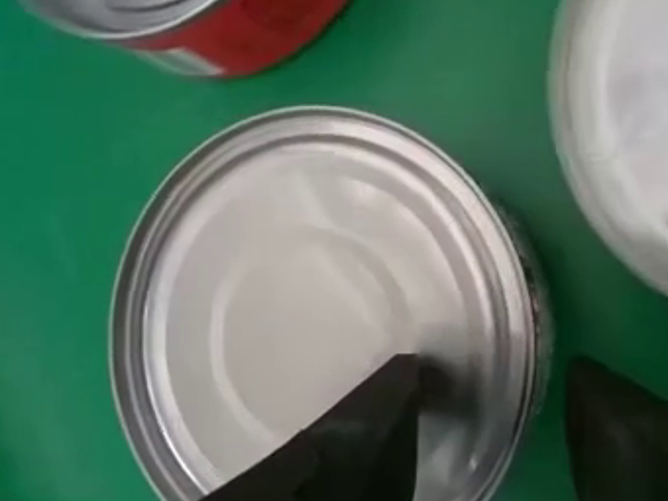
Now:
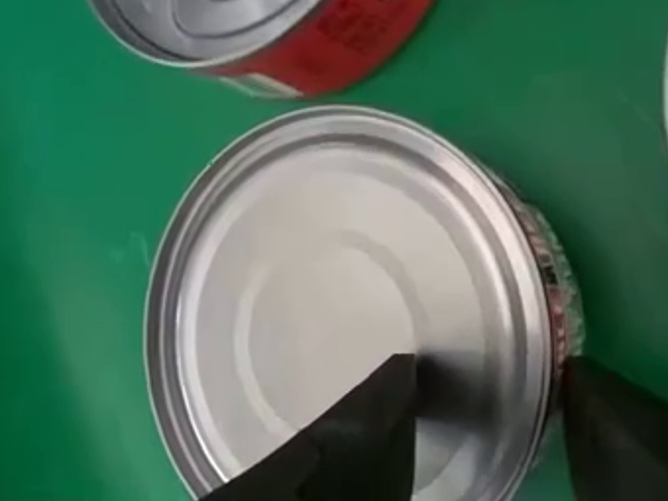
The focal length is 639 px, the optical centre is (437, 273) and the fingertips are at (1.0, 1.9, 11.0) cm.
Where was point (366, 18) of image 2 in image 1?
[287, 1]
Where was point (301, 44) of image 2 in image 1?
[222, 22]
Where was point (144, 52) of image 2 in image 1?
[59, 20]
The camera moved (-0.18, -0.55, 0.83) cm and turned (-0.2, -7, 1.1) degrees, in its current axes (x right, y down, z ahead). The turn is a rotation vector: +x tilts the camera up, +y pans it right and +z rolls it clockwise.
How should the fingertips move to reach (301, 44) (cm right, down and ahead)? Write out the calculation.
Match in image 1: (222, 22)
Lens distortion: small
With the camera's turn undone = (222, 22) rotated by (0.2, 7, -1.1) degrees = (301, 31)
Parallax in y = 31 - 44 = -13 px
Pixels from centre = 31 - 273 = -242 px
Depth = (focal length * move down - pixels from centre * move ahead) / parallax = (639 * (-0.55) - (-242) * 0.83) / (-13) = (-351.45 - (-200.86)) / (-13) = -150.59 / (-13) = 11.6 cm
Right of the camera = (x - centre x) * depth / focal length = (301 - 437) * 11.6 / 639 = -2.5 cm
Down from the camera = (y - centre y) * depth / focal length = (44 - 273) * 11.6 / 639 = -4.2 cm
Offset = (right, down, depth) - fingertips = (-2.5, -4.2, 11.6) - (1.0, 1.9, 11.0) = (-3.5, -6.1, 0.6) cm
Between the fingers? no
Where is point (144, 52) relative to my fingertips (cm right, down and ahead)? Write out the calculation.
Match in image 1: (59, 20)
Lens distortion: small
With the camera's turn undone = (59, 20) rotated by (0.2, 7, -1.1) degrees = (153, 39)
Parallax in y = 39 - 52 = -13 px
Pixels from centre = 39 - 273 = -234 px
Depth = (focal length * move down - pixels from centre * move ahead) / parallax = (639 * (-0.55) - (-234) * 0.83) / (-13) = (-351.45 - (-194.22)) / (-13) = -157.23 / (-13) = 12.1 cm
Right of the camera = (x - centre x) * depth / focal length = (144 - 437) * 12.1 / 639 = -5.5 cm
Down from the camera = (y - centre y) * depth / focal length = (52 - 273) * 12.1 / 639 = -4.2 cm
Offset = (right, down, depth) - fingertips = (-5.5, -4.2, 12.1) - (1.0, 1.9, 11.0) = (-6.5, -6.1, 1.1) cm
Between the fingers? no
